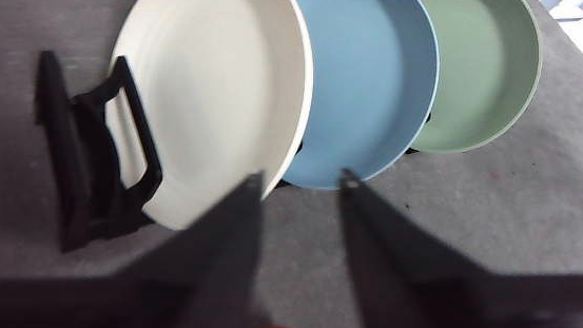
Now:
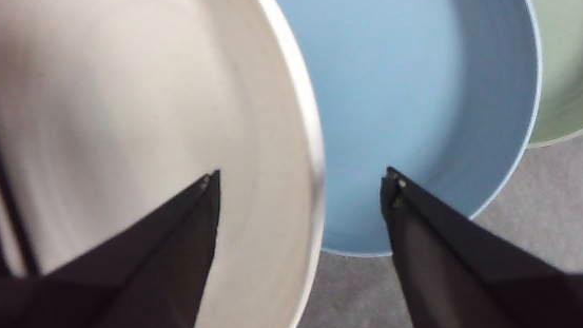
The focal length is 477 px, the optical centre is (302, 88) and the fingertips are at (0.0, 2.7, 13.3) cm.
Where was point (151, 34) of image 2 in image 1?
[222, 36]
